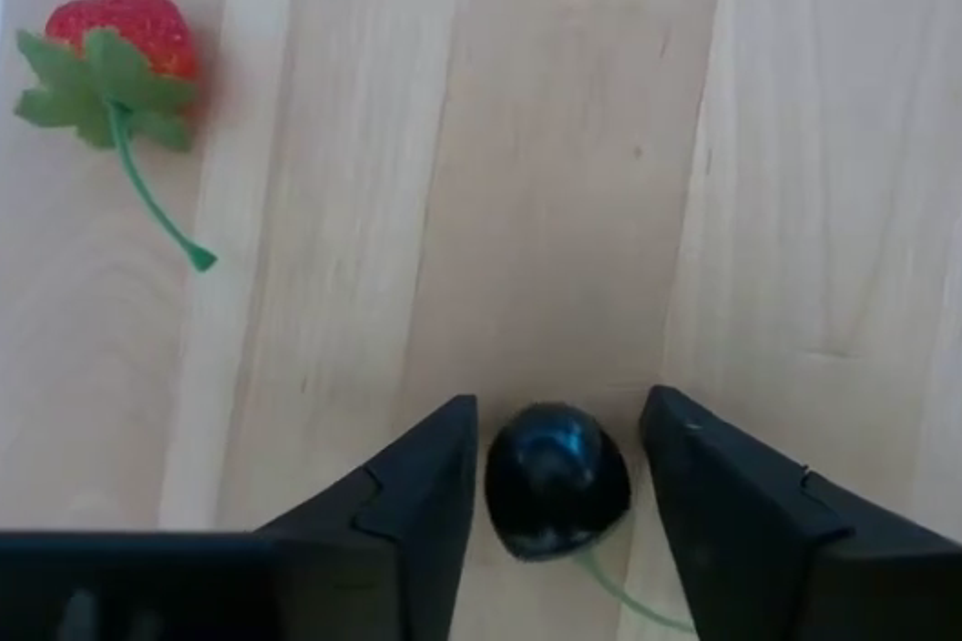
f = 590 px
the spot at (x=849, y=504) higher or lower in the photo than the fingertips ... lower
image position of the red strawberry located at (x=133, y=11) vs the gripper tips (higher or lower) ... higher
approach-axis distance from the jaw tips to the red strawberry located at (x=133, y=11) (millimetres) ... 8
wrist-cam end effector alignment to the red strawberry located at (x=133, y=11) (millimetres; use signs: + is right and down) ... -71, -70
